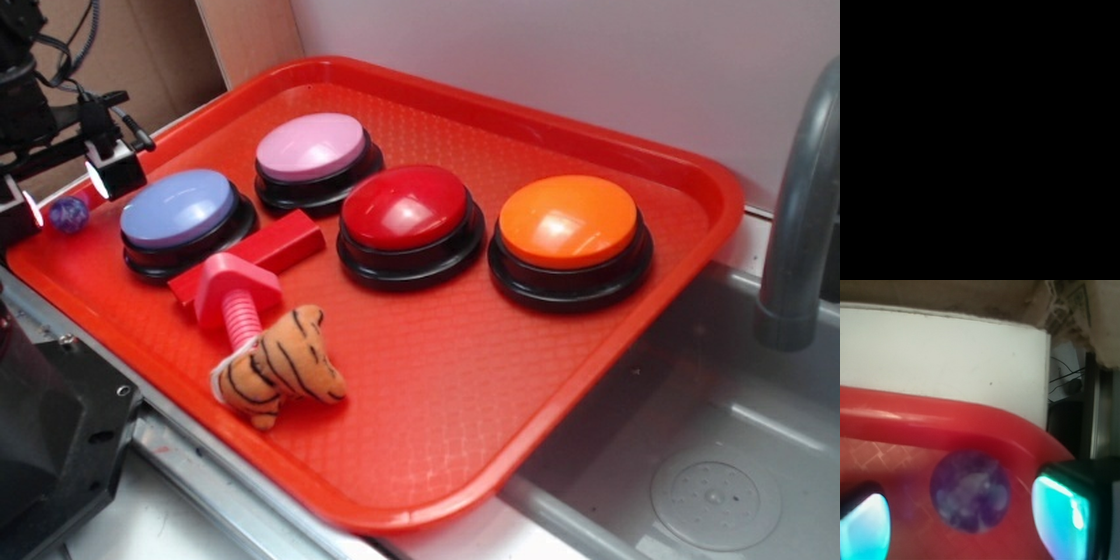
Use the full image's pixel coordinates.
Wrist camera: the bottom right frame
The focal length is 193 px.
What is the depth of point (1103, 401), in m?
0.082
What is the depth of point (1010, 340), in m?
0.091
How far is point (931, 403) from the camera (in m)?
0.066
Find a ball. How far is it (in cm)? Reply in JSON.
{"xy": [970, 491], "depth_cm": 5.7}
